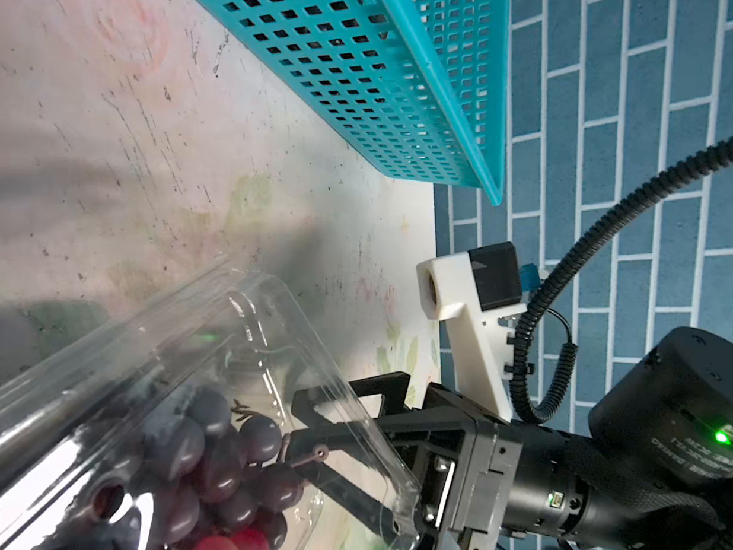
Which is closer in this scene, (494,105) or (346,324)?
(346,324)

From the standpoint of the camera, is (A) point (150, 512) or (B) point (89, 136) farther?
(B) point (89, 136)

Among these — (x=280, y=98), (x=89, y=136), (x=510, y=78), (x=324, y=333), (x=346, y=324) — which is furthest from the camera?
(x=510, y=78)

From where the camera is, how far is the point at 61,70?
0.484 ft

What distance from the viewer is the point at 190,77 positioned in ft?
0.657

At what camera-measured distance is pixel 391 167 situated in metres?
0.369

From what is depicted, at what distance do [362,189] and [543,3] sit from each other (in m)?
0.370

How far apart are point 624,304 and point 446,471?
478mm

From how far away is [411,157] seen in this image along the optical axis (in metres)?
0.334

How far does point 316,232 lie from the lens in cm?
29.6

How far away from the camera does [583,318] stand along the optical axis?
1.840 feet

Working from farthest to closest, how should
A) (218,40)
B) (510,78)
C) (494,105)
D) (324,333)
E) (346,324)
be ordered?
(510,78) > (494,105) > (346,324) > (324,333) > (218,40)

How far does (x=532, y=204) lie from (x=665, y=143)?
0.481 ft

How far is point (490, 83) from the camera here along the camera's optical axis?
40.2 cm

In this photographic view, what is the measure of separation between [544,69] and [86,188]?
55.9 centimetres

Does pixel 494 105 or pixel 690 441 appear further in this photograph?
pixel 494 105

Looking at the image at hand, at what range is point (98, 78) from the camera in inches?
6.27

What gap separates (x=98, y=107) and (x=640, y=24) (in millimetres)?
574

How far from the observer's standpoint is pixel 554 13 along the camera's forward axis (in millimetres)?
544

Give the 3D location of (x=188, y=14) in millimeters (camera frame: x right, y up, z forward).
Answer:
(-87, 115, 202)

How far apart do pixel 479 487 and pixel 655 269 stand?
47.5 cm

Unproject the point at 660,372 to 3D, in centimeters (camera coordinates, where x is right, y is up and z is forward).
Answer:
(12.4, -4.0, 17.4)

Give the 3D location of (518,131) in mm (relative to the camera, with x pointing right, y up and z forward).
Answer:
(198, 173, 572)
